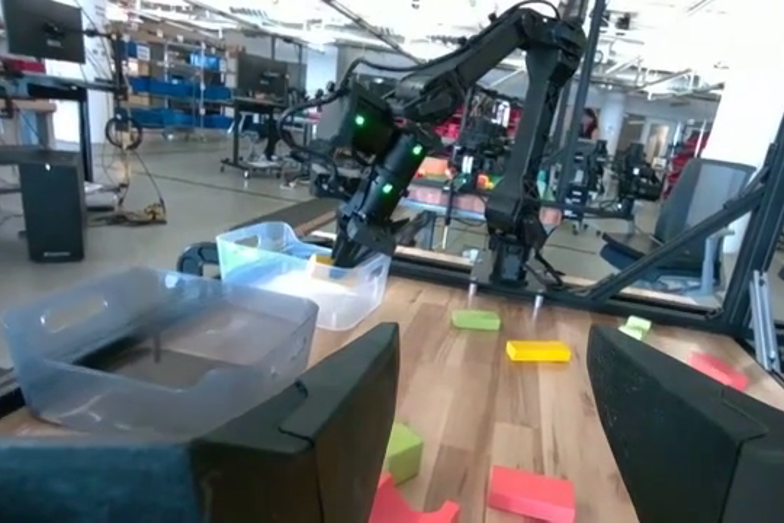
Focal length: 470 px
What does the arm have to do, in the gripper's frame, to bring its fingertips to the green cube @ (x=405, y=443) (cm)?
left: 5.0; down: 18.6; forward: 18.4
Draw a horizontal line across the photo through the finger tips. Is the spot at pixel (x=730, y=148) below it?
no
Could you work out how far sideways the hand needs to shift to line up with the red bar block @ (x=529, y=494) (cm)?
right: 3.9
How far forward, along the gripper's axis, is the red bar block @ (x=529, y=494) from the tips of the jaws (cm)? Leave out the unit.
16.2
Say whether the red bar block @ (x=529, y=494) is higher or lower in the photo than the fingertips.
lower
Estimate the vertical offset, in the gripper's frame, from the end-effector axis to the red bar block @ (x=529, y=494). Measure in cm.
down: 21.1
